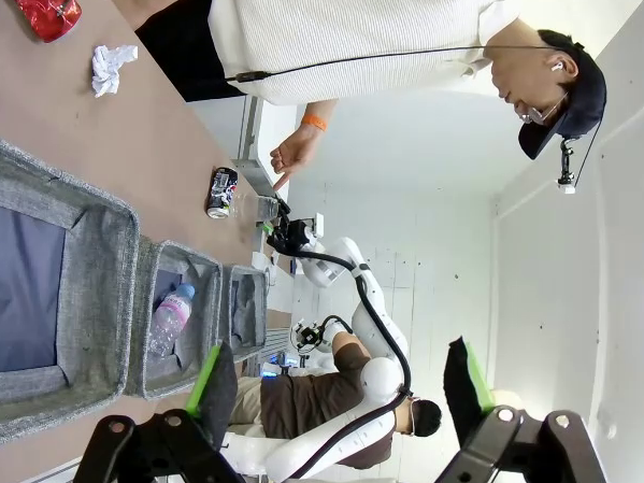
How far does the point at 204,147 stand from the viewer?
0.797m

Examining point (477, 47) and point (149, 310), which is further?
point (477, 47)

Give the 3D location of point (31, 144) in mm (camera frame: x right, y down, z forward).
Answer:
(-304, -103, 321)

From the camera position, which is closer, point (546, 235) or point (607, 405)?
point (607, 405)

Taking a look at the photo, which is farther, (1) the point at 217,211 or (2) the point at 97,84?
(1) the point at 217,211

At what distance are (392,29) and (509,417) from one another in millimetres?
667

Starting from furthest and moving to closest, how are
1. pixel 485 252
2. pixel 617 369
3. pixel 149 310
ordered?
pixel 485 252 → pixel 617 369 → pixel 149 310

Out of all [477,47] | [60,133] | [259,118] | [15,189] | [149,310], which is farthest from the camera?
[259,118]

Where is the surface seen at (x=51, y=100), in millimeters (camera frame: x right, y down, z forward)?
(-298, -157, 338)

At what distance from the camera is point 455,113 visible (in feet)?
8.525

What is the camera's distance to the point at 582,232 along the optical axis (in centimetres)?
219.2

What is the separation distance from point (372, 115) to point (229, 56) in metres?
2.229

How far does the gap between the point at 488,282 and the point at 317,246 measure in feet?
9.974

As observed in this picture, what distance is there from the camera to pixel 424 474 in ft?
10.818

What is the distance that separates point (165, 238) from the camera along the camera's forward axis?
65.5 centimetres

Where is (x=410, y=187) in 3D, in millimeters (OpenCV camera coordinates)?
(897, -548, 3887)

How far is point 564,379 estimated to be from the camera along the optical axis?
2.156 m

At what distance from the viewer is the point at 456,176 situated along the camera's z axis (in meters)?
3.542

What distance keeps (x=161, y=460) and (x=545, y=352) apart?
3.044 metres

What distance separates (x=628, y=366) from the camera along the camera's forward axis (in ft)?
5.037

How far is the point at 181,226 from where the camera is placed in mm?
717

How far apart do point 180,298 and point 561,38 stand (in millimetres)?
855

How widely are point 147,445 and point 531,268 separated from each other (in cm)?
333.8
